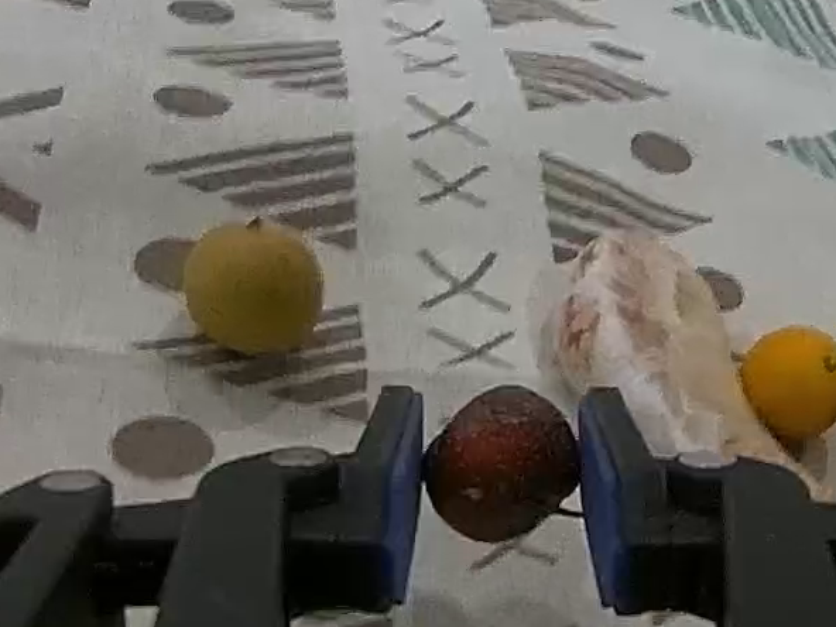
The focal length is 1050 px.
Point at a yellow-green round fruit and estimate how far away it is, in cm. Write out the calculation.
Pixel: (253, 276)
Edge pixels: (182, 287), (322, 287)
Size in pixels = 322 - 182 = 140 px
Actual size ≈ 2.7 cm
Distance = focal length × actual size / size in pixels = 1050 × 2.7 / 140 = 20.2 cm
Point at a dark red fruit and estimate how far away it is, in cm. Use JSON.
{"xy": [504, 459], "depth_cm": 12.9}
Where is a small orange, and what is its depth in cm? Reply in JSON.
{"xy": [795, 377], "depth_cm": 21.4}
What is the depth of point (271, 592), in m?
0.08
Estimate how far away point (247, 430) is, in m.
0.19
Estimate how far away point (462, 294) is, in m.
0.23
